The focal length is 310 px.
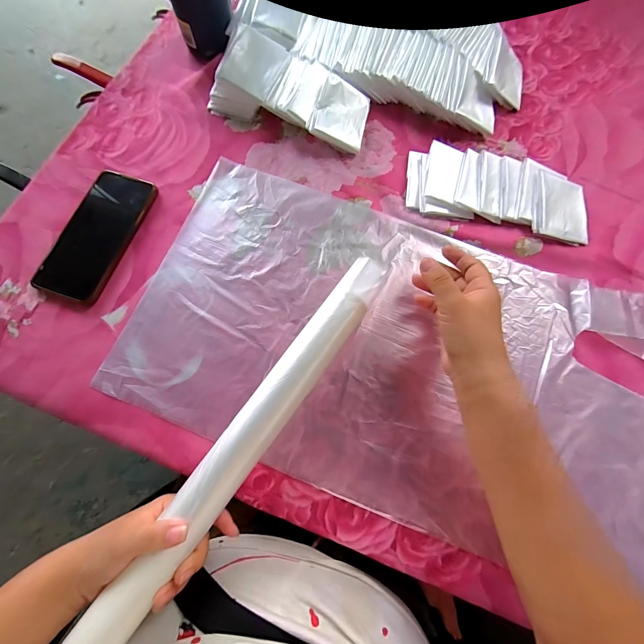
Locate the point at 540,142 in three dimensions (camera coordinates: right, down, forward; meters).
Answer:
(0.288, -0.237, 0.405)

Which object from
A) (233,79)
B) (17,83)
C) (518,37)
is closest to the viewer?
(233,79)

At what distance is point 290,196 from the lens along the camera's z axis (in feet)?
1.224

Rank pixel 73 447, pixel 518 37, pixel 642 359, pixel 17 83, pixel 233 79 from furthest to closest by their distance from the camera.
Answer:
pixel 17 83 → pixel 73 447 → pixel 518 37 → pixel 233 79 → pixel 642 359

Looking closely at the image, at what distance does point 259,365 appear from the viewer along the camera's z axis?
32.1 centimetres

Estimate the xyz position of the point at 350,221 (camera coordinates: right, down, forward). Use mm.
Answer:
(34, -120, 366)

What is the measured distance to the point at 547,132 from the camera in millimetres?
410

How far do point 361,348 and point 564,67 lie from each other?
51.2 centimetres

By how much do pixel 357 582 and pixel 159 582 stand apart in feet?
0.566

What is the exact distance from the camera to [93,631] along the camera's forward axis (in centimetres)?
22.8

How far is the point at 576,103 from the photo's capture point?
42.4 cm

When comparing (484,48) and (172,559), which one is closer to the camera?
(172,559)

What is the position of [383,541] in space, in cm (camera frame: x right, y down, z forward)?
(5.6, 20.3, 28.3)

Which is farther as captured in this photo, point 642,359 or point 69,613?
point 642,359

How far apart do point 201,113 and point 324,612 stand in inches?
22.37

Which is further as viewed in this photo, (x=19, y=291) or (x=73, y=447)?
(x=73, y=447)

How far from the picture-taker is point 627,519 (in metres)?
0.284

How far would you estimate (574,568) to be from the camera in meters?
0.203

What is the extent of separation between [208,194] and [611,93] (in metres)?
0.571

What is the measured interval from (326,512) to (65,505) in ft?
2.943

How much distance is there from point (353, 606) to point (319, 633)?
3.8 centimetres

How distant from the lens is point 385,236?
14.25 inches

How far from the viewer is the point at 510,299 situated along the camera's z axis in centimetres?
34.6
